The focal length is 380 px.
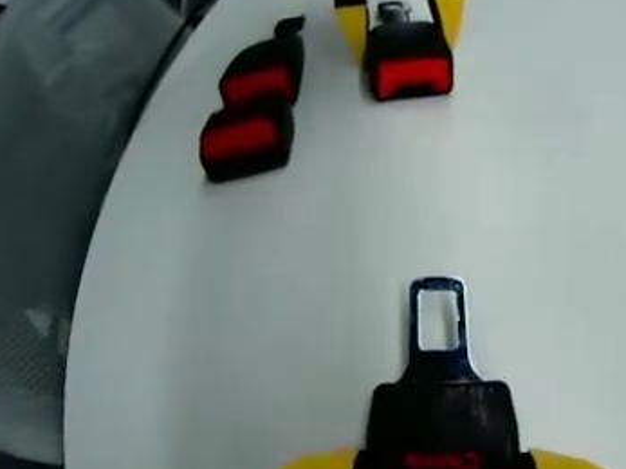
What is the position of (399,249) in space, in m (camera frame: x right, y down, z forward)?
(0.038, 0.007, 0.165)

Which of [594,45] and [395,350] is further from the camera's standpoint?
[594,45]

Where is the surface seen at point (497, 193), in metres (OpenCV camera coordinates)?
(0.087, -0.021, 0.168)

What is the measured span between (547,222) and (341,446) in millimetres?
134

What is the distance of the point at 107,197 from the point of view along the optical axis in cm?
25.6

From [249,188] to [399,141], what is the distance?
8.5cm

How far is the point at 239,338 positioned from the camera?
0.164m

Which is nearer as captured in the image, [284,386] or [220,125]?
[284,386]

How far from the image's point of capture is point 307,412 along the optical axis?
138mm

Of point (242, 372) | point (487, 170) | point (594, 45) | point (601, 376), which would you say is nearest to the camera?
point (601, 376)

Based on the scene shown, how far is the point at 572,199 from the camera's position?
0.155 meters

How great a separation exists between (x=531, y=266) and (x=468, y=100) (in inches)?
4.64

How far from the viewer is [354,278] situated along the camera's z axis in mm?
163

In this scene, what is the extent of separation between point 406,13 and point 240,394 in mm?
305

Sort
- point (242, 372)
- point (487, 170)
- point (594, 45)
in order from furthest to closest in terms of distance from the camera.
point (594, 45) → point (487, 170) → point (242, 372)

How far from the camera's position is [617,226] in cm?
14.1

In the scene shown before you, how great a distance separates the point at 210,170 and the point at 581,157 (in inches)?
8.01

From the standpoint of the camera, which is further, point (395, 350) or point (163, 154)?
point (163, 154)

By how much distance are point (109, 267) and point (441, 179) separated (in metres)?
0.200

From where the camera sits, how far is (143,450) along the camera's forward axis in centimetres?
14.8

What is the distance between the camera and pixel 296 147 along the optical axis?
220 mm

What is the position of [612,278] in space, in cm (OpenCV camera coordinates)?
(12.9, 1.6, 12.9)

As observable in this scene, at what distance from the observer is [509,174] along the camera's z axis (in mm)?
173
